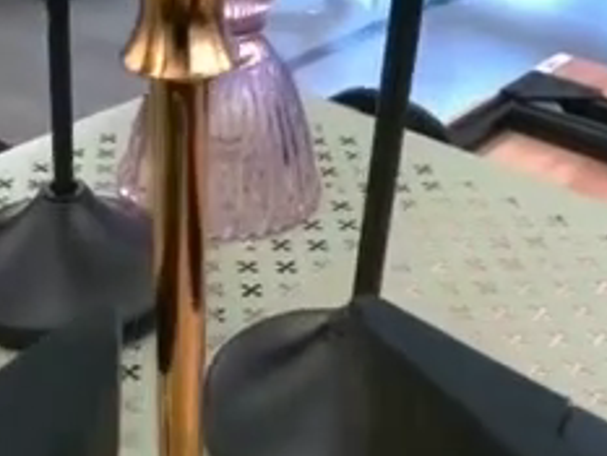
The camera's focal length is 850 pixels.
Operator: Tell me the distance from the camera to the spot at (293, 27).
Robot: Approximately 3557 millimeters
Operator: Please estimate how far the green shelf near (574, 282) lies from the spot at (293, 27).
Robot: Approximately 3400 millimeters
Operator: Has the spot at (368, 256) got more than 420 millimeters of space between it and the camera? Answer yes or no.
Robot: No
Operator: camera to the spot at (334, 9) longer than camera to the green shelf near (574, 282)? Answer yes or no.
Robot: Yes
Operator: Not the pixel distance, the real one: how far is the spot at (230, 439) from the spot at (584, 313)?
Robot: Approximately 121 millimeters
Operator: The spot at (582, 431) is how far from the camera?
Robot: Approximately 75 millimeters
Operator: Need to know the nearer one: the spot at (141, 269) or the spot at (230, 439).
Robot: The spot at (230, 439)
Operator: Camera-to-spot at (584, 313) range?
Robot: Approximately 260 millimeters
